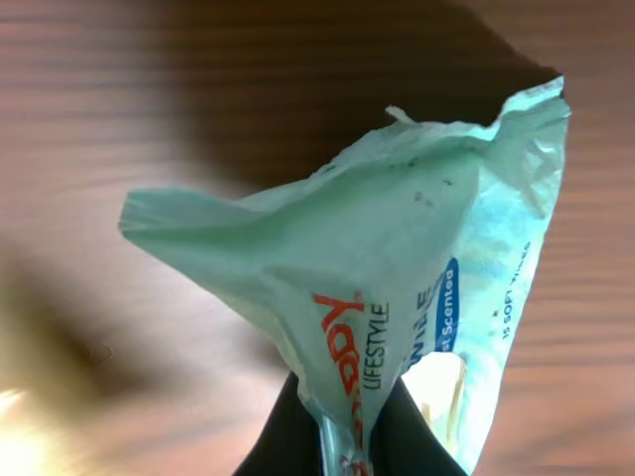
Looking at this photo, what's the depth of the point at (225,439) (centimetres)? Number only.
13.6
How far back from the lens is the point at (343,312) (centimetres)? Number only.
7.4
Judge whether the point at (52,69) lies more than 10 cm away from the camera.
no
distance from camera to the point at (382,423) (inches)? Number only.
2.7
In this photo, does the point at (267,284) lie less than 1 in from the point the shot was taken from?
no
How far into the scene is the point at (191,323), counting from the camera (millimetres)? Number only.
109
